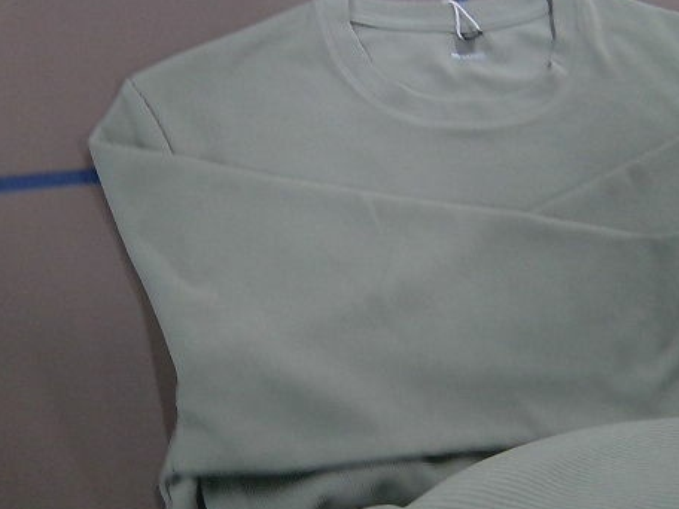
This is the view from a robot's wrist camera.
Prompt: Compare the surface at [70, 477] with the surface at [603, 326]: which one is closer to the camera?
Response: The surface at [70, 477].

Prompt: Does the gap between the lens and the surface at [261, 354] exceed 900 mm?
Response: Nope.

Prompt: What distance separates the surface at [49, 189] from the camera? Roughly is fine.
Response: About 425 mm.

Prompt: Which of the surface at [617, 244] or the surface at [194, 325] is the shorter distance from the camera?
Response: The surface at [194, 325].

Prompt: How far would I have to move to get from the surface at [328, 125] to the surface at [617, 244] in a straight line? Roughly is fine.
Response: About 219 mm.

